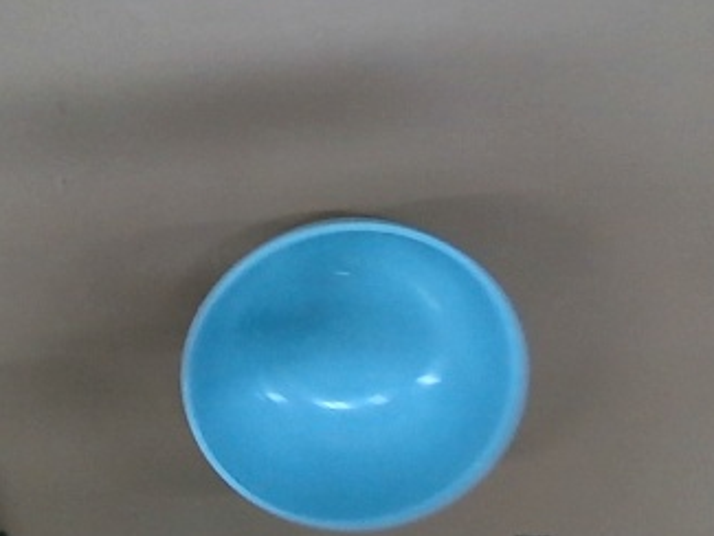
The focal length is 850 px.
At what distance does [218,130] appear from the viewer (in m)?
0.355

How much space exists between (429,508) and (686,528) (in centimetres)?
16.3

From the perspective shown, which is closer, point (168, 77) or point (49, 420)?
point (168, 77)

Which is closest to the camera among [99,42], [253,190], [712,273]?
[99,42]

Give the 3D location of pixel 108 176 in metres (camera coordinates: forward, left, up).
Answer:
(0.358, 0.106, 0.039)

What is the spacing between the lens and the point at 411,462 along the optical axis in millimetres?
373

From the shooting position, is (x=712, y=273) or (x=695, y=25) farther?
(x=712, y=273)

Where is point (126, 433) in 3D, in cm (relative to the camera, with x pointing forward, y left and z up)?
(40.0, 10.9, -7.8)

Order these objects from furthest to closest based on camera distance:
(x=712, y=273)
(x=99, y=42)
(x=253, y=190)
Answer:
(x=712, y=273), (x=253, y=190), (x=99, y=42)

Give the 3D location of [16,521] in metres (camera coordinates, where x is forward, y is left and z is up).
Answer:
(0.413, 0.167, -0.124)

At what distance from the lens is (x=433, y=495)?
0.358m

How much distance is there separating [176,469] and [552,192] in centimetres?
21.8

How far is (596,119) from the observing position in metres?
0.366

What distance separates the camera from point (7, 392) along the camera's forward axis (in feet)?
1.276

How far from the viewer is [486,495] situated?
42.5 centimetres

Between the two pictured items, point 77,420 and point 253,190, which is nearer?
point 253,190

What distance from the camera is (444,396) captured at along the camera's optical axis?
1.233ft

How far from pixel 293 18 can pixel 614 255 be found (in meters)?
0.177

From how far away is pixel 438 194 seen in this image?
372 millimetres

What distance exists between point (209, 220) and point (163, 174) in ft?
0.092

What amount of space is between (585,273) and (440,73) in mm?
113

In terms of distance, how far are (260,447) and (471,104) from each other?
0.170 meters

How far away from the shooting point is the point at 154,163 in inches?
14.10
